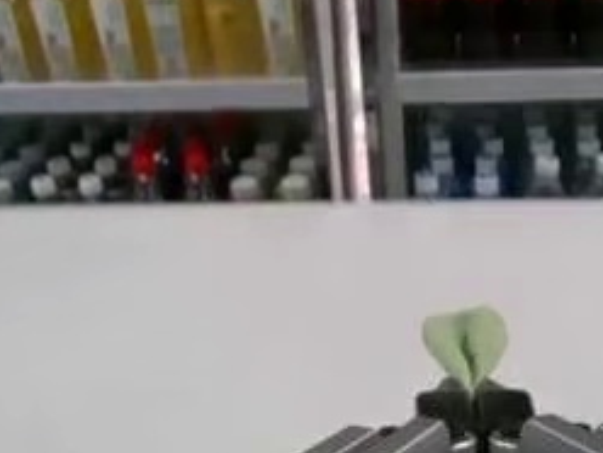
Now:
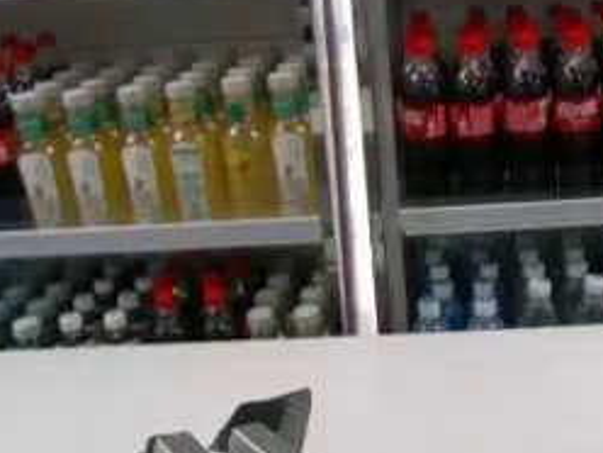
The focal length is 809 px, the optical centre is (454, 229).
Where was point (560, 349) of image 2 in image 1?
[567, 223]
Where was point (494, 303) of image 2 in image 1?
[497, 180]
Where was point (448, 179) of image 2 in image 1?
[451, 41]
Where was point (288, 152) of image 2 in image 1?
[274, 5]
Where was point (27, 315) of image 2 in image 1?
out of view
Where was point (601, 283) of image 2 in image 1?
out of view
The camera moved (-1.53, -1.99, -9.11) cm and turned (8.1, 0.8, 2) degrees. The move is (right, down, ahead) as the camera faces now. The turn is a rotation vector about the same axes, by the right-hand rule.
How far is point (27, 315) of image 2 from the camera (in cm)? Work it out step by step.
Match in image 1: out of view, so can't triangulate
Depth by eye ≈ 125.9 cm
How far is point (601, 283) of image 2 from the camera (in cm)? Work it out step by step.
Match in image 1: out of view, so can't triangulate
Depth by eye ≈ 117.1 cm
